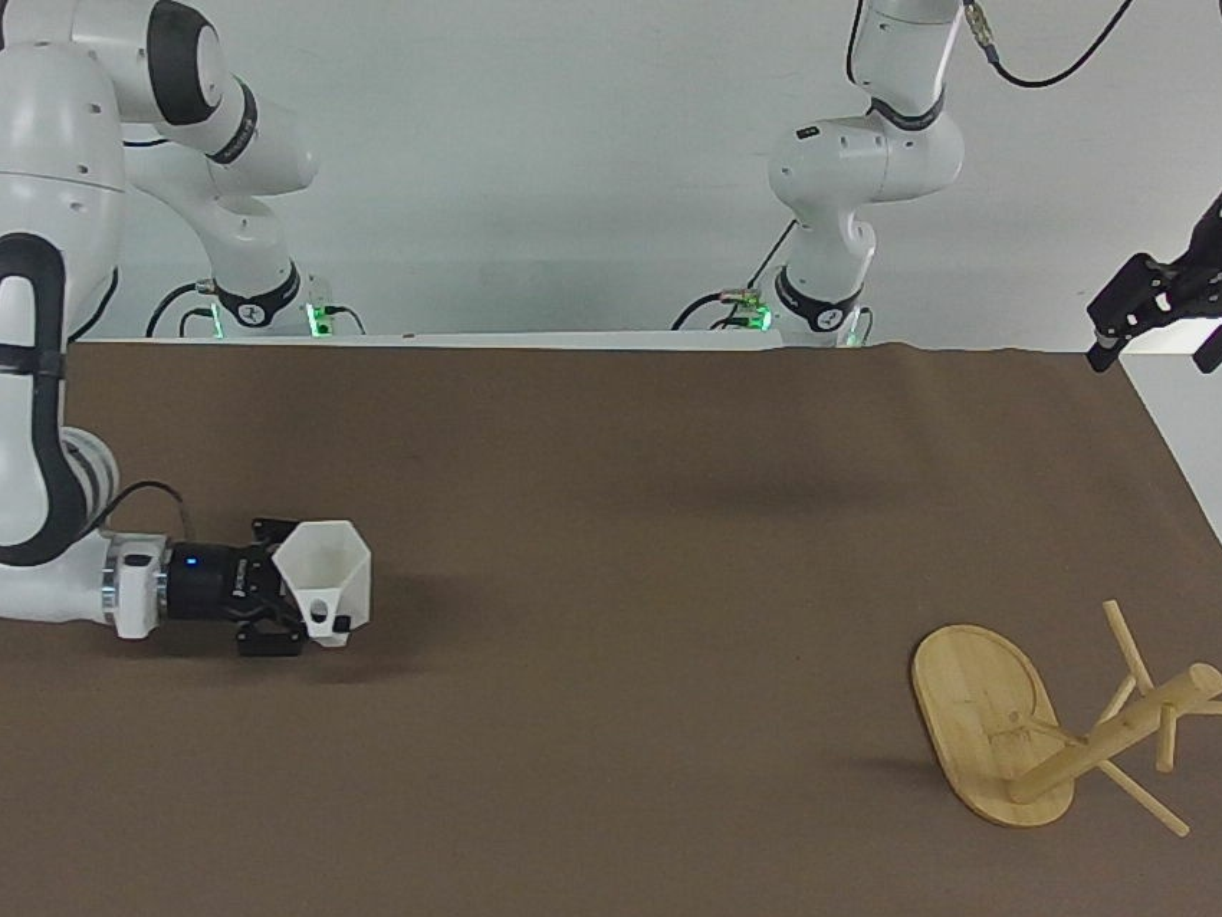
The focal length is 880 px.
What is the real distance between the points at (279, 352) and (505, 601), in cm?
51.5
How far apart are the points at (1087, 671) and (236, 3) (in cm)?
155.5
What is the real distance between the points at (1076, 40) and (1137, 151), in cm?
31.0
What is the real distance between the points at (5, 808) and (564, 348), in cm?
85.7
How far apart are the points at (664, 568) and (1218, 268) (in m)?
0.580
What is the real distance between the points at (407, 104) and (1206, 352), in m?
1.317
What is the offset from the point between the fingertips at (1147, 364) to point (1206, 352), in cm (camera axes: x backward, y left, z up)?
0.6, -4.3, 0.8
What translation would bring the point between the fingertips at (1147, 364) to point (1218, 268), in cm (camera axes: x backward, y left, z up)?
10.5, 2.5, 4.9
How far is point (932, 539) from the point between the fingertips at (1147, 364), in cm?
37.6
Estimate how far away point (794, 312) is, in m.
1.311
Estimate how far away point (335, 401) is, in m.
1.182
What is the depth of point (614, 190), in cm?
175.4
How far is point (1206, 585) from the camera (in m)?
1.040
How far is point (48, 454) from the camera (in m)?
0.691
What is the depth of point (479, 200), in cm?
175.9
